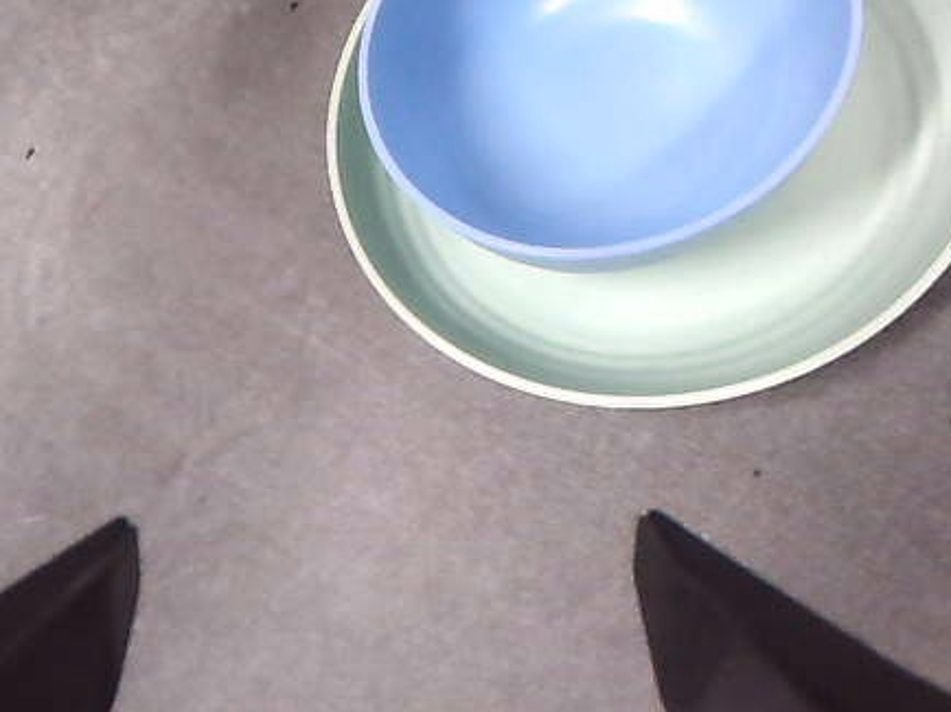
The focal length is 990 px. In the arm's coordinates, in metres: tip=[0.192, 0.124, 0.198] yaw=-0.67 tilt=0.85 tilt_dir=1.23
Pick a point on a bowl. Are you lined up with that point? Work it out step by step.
Bowl: at (614, 33)
Where the gripper would land if lowered straight down: (599, 661)
Error right in the picture ≈ 0.023 m
Error up in the picture ≈ 0.202 m
Picture right, in the arm's axes = (cos(yaw), sin(yaw)) = (cos(-0.67), sin(-0.67)) = (0.784, -0.621)
Picture up, in the arm's axes = (-sin(yaw), cos(yaw)) = (0.621, 0.784)
Move = error right × picture right + error up × picture up = 0.023 × (0.784, -0.621) + 0.202 × (0.621, 0.784) = (0.143, 0.144) m
Target = tip + move = (0.192, 0.124) + (0.143, 0.144) = (0.335, 0.268) m
Distance to move = √(0.143² + 0.144²) = 0.203 m
Lined up (within 0.02 m)? 0.203 ≥ 0.02, so no
